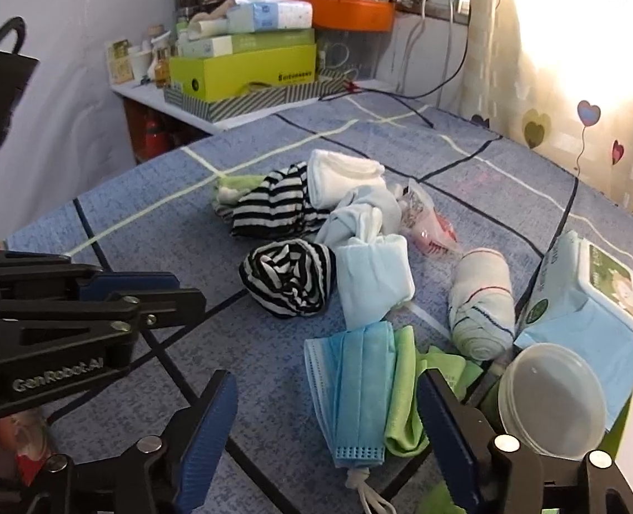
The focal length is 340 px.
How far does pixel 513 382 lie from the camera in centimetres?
13.8

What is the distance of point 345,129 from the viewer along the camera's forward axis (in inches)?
18.60

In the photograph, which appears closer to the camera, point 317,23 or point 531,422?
point 531,422

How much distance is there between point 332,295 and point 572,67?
0.589 m

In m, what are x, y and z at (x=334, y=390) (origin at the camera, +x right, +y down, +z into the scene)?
(0.009, 0.072, 0.175)

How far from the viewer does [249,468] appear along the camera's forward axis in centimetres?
15.5

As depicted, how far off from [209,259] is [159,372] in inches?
4.19

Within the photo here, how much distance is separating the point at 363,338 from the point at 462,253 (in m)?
0.160

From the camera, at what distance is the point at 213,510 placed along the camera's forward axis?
0.442 ft

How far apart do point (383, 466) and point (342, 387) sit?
0.171ft

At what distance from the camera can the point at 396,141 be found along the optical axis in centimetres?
45.5

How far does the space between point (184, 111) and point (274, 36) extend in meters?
0.218

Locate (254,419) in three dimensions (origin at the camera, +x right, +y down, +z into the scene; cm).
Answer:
(-3.6, 9.3, 17.8)

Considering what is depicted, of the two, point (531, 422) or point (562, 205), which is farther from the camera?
point (562, 205)

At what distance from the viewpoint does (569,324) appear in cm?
16.6

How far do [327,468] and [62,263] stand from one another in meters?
0.178

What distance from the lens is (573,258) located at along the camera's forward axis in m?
0.209

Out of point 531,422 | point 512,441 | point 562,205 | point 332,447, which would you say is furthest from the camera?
point 562,205

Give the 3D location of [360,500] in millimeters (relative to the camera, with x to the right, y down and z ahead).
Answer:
(21, 117, 134)

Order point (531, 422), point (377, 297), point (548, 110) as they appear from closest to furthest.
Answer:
point (531, 422) < point (377, 297) < point (548, 110)

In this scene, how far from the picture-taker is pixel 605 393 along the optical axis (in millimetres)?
144

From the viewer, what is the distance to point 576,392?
13.1 centimetres

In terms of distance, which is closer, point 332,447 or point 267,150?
point 332,447
